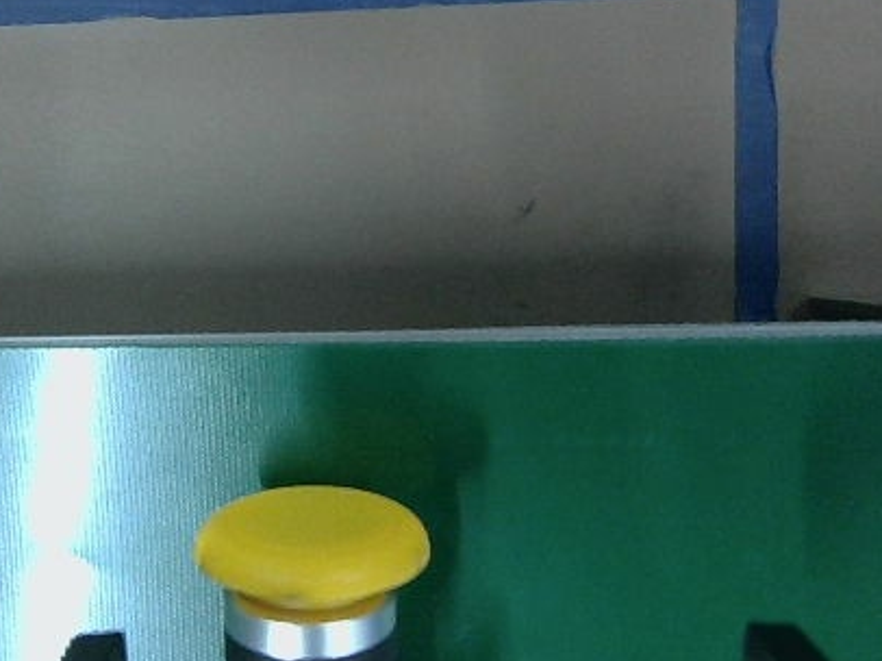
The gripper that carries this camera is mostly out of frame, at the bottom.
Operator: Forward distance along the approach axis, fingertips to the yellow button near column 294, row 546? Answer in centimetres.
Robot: That'd be 0.8 centimetres.
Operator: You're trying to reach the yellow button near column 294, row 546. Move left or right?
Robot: For the yellow button near column 294, row 546, it's left.
